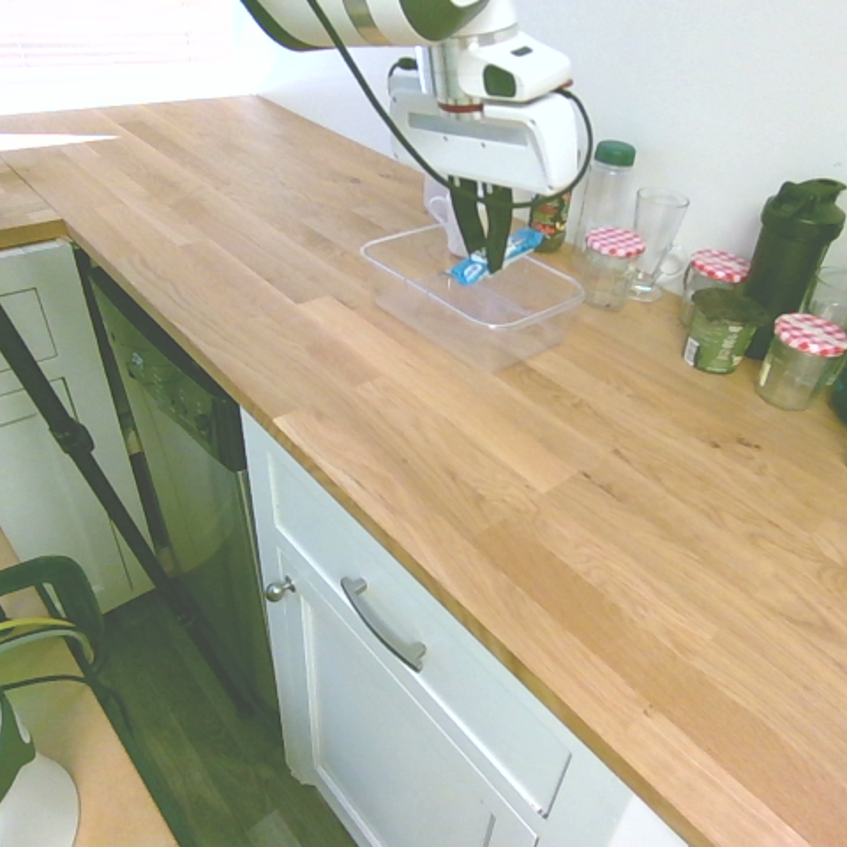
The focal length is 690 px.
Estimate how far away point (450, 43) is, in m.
0.543
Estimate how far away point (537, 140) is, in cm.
56.6
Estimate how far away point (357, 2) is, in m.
0.464
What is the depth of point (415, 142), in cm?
65.8
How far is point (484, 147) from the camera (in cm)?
60.8
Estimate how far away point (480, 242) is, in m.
0.699
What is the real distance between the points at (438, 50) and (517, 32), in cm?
6.6
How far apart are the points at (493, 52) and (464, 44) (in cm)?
2.3
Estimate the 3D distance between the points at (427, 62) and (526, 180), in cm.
12.4
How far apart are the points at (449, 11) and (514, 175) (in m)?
0.162
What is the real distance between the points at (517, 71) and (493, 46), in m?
0.033
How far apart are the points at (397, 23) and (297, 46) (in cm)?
11.6
